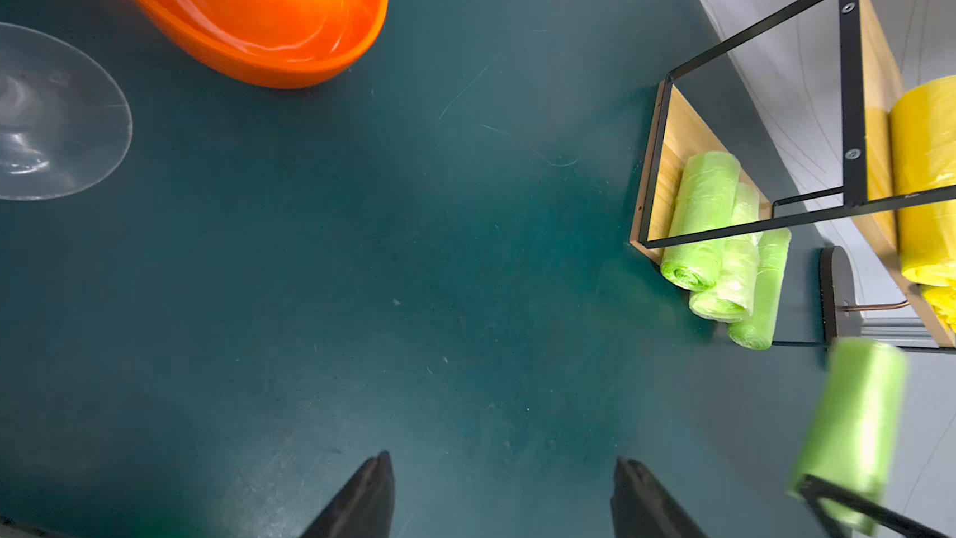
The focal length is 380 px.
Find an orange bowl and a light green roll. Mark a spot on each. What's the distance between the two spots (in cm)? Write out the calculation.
Orange bowl: pixel (274, 13), depth ≈ 19.9 cm
Light green roll: pixel (848, 449), depth ≈ 28.6 cm
Difference across the image ≈ 46.1 cm
Depth difference = 28.6 - 19.9 = 8.7 cm
Distance = sqrt(difference across the image^2 + depth difference^2) = sqrt(46.1^2 + 8.7^2) = 46.9 cm
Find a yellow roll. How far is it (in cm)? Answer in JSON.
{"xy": [949, 132], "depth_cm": 24.5}
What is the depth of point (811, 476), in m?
0.293
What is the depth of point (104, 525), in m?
0.156
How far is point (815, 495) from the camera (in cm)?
28.6
